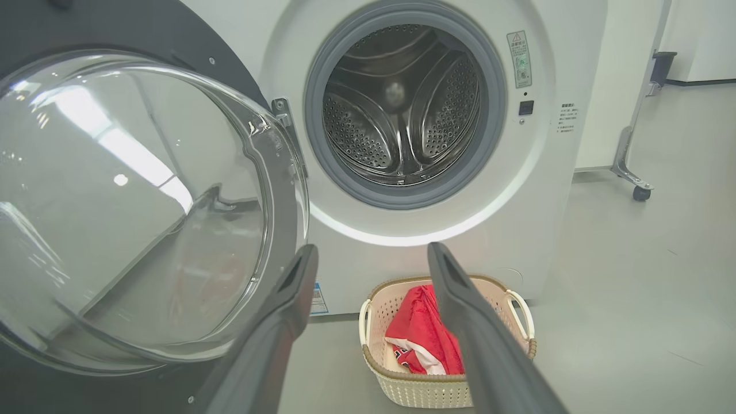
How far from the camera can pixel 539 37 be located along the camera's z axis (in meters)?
0.396

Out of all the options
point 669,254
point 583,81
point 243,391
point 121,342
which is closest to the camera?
point 243,391

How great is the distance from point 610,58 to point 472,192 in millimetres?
863

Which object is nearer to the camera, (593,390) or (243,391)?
(243,391)

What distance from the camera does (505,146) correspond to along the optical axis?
490mm

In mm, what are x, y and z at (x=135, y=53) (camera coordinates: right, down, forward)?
(-200, -143, 227)

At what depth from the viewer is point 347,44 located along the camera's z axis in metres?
0.423

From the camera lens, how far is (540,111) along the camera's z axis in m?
0.452

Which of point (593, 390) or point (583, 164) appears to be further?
point (583, 164)

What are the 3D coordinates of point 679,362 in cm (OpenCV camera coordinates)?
(70.2, 32.3, 58.9)

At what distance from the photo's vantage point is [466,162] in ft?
1.666

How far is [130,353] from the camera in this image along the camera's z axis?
23.9 centimetres

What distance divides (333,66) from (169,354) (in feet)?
1.427

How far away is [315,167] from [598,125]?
111.3cm

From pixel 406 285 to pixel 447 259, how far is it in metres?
0.527

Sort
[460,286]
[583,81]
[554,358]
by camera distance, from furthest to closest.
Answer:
[554,358] → [583,81] → [460,286]

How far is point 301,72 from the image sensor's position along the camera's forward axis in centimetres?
44.4

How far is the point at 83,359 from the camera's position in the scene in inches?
8.14

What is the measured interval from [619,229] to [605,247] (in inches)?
6.91

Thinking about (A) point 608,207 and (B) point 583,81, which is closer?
(B) point 583,81

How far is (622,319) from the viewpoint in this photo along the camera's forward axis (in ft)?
2.250

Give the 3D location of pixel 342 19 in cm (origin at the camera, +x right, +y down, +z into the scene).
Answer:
(-4.0, -29.6, 40.3)

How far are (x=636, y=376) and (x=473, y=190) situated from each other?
0.539 metres
